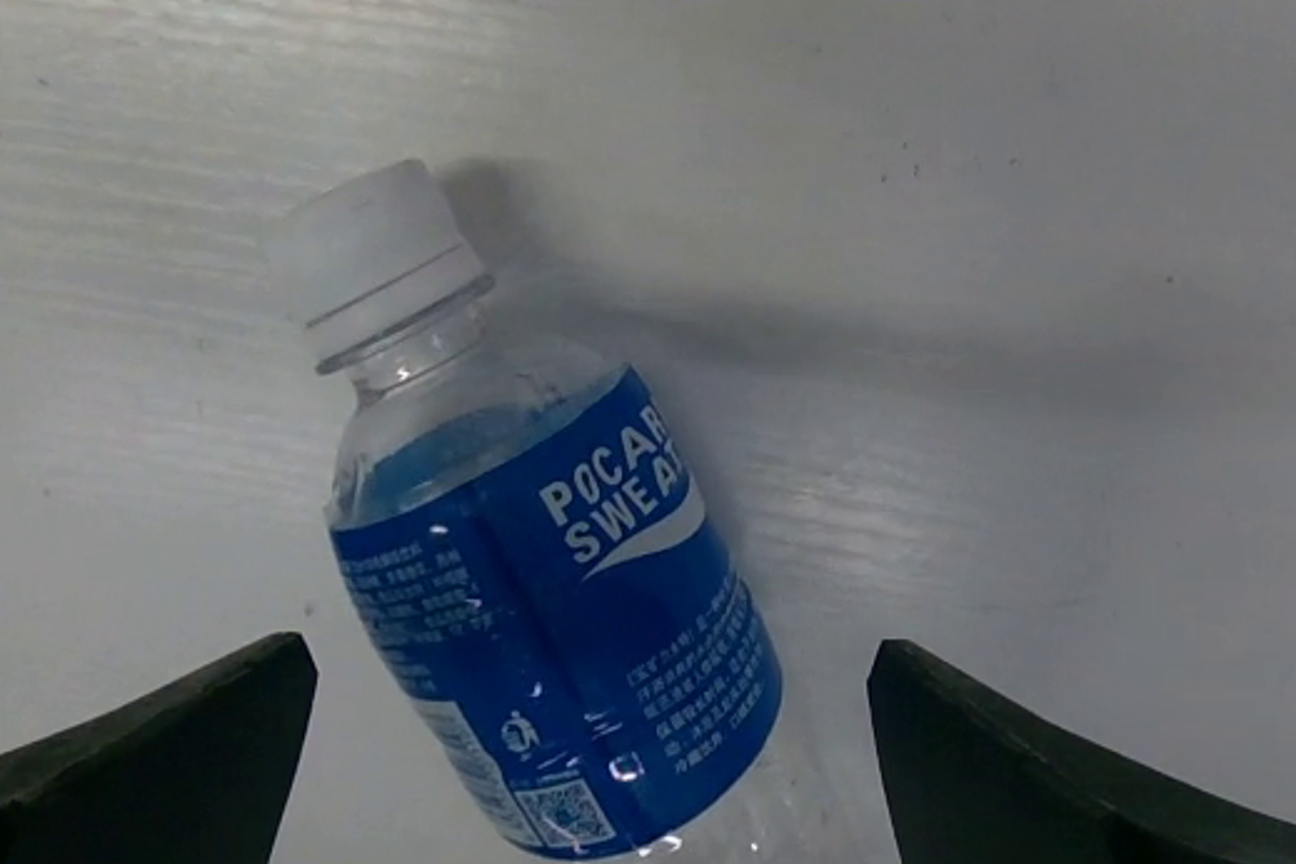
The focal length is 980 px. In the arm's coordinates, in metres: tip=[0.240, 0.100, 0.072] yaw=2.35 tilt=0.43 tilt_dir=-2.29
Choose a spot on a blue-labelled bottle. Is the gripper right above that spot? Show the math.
Blue-labelled bottle: at (555, 603)
Spot straight below the gripper: (586, 657)
Error right in the image: about -0.005 m
Error up in the image: about 0.008 m
Image right, in the arm's axes = (cos(yaw), sin(yaw)) = (cos(2.35), sin(2.35)) = (-0.703, 0.711)
Image up, in the arm's axes = (-sin(yaw), cos(yaw)) = (-0.711, -0.703)
Move = error right * image right + error up * image up = -0.005 * (-0.703, 0.711) + 0.008 * (-0.711, -0.703) = (-0.002, -0.009) m
Goal = tip + move = (0.240, 0.100) + (-0.002, -0.009) = (0.238, 0.091) m
Length of the move = sqrt((-0.002)^2 + (-0.009)^2) = 0.009 m
Lined up (within 0.02 m)? 0.009 < 0.02, so yes
